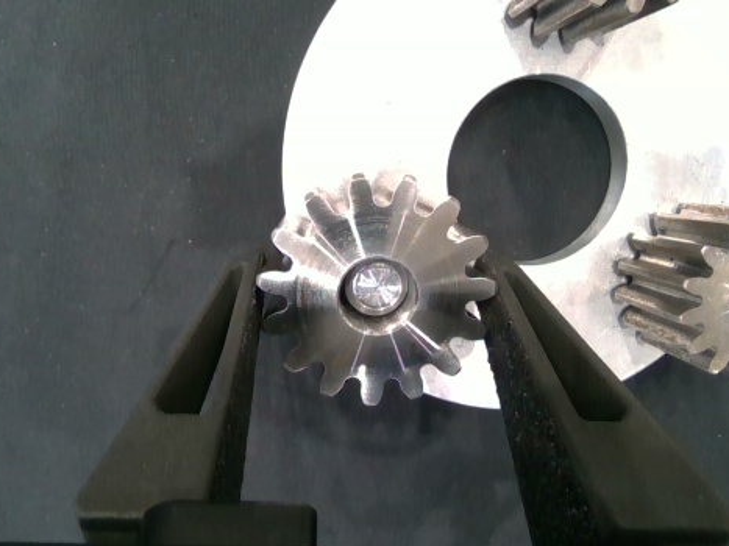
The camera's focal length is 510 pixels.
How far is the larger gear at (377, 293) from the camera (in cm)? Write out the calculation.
Physical size ~ 4.3 cm
Edges: (356, 175), (393, 377)
Apparent size = sqrt((393 - 356)**2 + (377 - 175)**2) = 205 px
Distance from the camera = focal length * physical size / apparent size = 510 * 4.3 / 205 = 10.7 cm
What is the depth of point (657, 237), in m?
0.135
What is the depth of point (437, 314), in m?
0.106
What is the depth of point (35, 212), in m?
0.136
